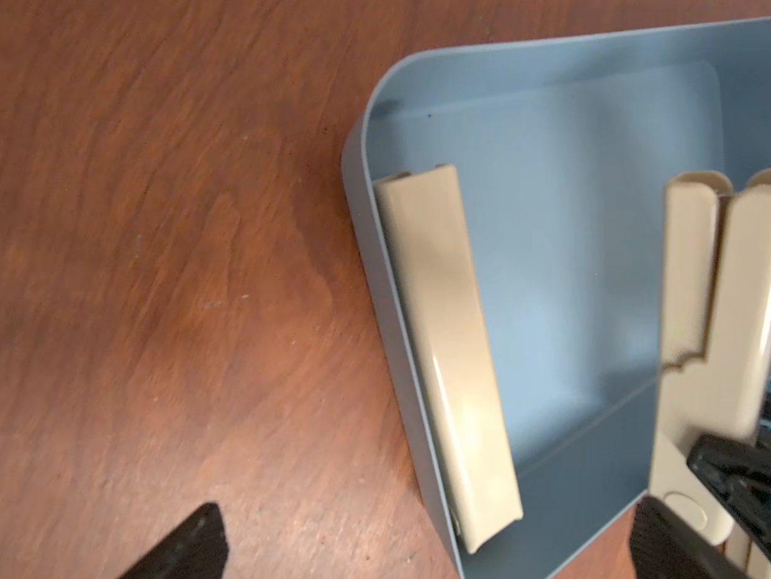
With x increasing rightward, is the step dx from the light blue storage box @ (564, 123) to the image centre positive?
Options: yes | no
no
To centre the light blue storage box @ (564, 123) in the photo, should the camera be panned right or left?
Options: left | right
right
